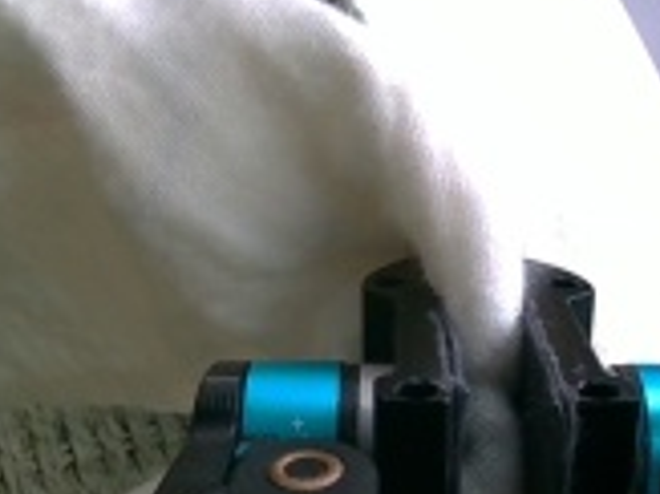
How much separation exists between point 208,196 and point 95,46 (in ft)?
0.075

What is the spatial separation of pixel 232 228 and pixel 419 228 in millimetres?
29

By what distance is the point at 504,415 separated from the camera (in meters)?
0.092

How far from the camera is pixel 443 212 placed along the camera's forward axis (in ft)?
0.320

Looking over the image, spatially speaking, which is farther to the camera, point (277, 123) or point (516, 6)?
point (516, 6)

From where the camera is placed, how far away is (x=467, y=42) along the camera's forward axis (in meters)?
0.551

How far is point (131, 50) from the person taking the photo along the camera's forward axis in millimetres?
112

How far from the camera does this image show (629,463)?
76 millimetres

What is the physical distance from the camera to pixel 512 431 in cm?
9.2

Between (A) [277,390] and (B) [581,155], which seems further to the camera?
(B) [581,155]

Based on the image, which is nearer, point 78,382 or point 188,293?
point 188,293

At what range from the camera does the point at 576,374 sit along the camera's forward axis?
3.19 inches

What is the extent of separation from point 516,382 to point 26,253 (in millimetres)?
77

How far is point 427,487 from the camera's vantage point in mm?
78

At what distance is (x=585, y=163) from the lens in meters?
0.586

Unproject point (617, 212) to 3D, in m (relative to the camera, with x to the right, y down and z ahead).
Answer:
(0.196, -0.023, 0.587)

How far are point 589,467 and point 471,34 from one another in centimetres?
51.2

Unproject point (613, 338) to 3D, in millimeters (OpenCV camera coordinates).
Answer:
(167, 53, 505)

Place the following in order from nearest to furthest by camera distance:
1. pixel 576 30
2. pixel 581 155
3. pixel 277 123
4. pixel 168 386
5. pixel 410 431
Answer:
1. pixel 410 431
2. pixel 277 123
3. pixel 168 386
4. pixel 581 155
5. pixel 576 30

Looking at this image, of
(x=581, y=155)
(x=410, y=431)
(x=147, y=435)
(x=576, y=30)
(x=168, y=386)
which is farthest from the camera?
(x=576, y=30)

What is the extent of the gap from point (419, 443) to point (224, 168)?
0.167 feet

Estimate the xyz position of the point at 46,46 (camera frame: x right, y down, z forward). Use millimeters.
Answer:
(-34, -24, 110)
